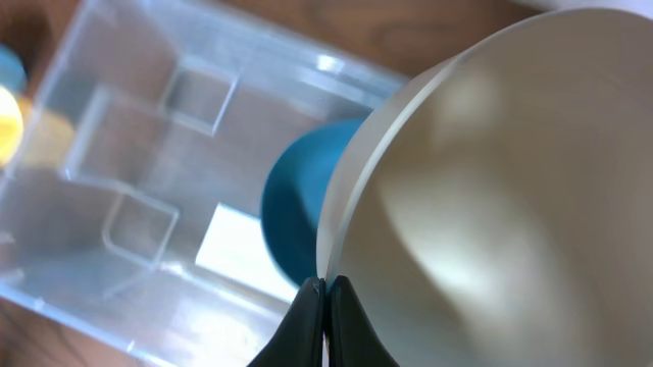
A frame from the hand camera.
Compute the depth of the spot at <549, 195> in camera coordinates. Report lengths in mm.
168 mm

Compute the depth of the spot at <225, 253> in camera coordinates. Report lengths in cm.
38.6 cm

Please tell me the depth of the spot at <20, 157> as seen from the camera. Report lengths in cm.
26.2 cm

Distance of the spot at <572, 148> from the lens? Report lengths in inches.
6.3 in

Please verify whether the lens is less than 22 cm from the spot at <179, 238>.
No

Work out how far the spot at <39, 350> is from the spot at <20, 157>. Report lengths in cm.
27.1 cm

